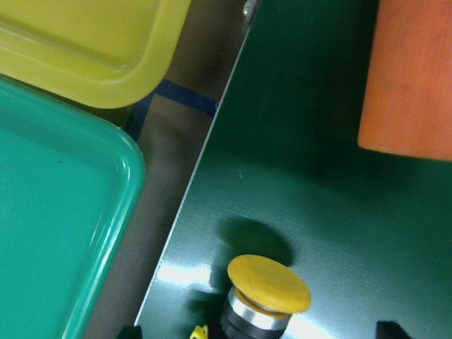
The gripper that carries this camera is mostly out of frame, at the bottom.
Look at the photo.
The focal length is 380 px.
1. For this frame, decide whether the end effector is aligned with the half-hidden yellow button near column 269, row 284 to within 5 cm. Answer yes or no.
Yes
